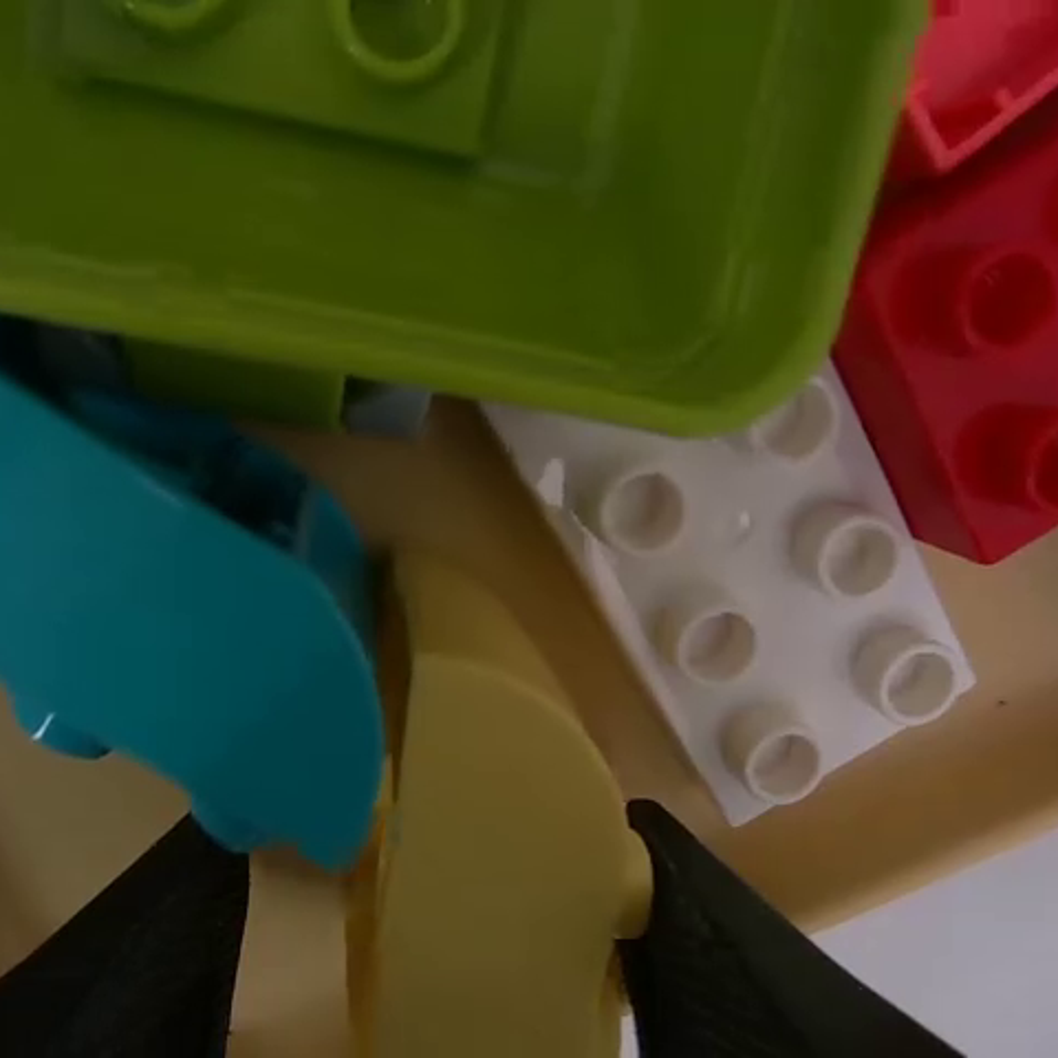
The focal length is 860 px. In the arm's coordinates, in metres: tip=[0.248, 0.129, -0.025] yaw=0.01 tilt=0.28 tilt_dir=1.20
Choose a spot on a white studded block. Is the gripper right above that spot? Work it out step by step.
White studded block: pixel (746, 583)
Where the gripper would land: (426, 849)
Offset right in the picture ≈ 0.032 m
Offset up in the picture ≈ 0.031 m
Picture right, in the arm's axes = (cos(yaw), sin(yaw)) = (cos(0.01), sin(0.01)) = (1.000, 0.010)
Picture up, in the arm's axes = (-sin(yaw), cos(yaw)) = (-0.010, 1.000)
Move = offset right * picture right + offset up * picture up = 0.032 * (1.000, 0.010) + 0.031 * (-0.010, 1.000) = (0.032, 0.031) m
Goal = tip + move = (0.248, 0.129) + (0.032, 0.031) = (0.280, 0.160) m
Length of the move = sqrt(0.032^2 + 0.031^2) = 0.045 m
Lined up (within 0.02 m)? 0.045 >= 0.02, so no
